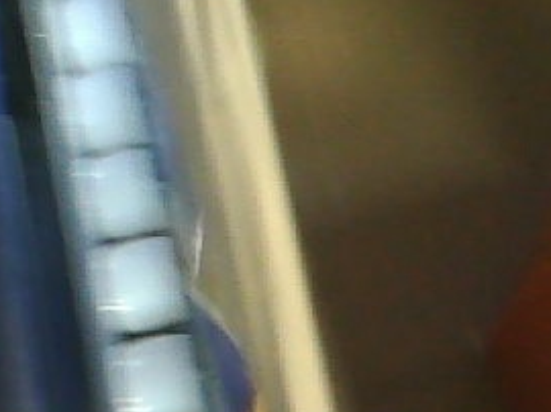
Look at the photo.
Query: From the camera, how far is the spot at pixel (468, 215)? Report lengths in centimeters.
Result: Approximately 32.0 centimeters
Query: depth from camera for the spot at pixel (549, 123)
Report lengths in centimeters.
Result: Approximately 34.3 centimeters
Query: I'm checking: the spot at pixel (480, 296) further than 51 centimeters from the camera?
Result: Nope
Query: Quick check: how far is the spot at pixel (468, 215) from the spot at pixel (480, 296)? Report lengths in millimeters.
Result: Approximately 29 millimeters
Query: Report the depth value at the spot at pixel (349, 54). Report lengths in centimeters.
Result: Approximately 34.4 centimeters
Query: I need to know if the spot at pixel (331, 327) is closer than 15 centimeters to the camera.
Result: Nope
